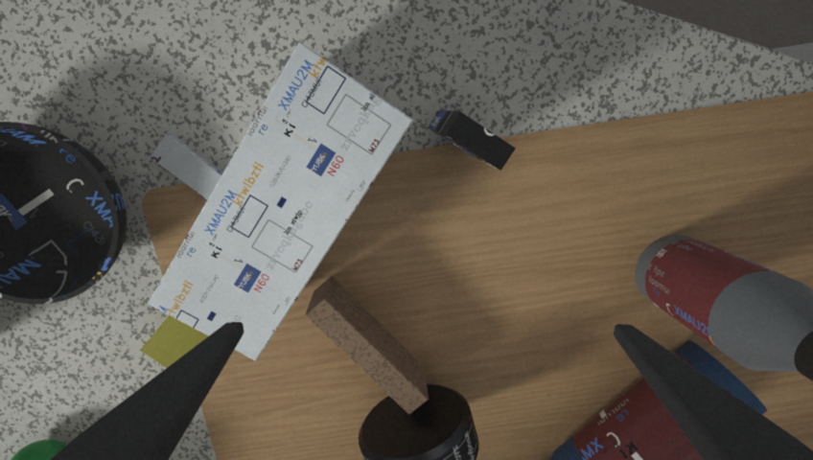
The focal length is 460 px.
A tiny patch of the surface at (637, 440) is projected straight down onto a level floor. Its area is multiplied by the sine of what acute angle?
39 deg

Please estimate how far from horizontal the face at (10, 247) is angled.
52 deg

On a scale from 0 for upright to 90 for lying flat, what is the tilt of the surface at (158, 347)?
90 deg

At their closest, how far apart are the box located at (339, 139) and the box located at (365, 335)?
0.014 metres

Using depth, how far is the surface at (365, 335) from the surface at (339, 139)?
0.146 metres

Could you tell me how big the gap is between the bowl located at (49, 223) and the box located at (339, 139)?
0.044 metres

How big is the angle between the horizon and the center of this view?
75 deg

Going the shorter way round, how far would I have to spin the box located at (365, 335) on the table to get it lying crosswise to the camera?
48 deg

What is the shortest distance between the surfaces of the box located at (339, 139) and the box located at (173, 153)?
0.005 metres

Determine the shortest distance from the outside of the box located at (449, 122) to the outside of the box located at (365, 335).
0.131 metres

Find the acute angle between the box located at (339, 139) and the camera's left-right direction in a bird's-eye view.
56 deg

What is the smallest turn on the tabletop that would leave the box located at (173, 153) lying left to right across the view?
40 deg

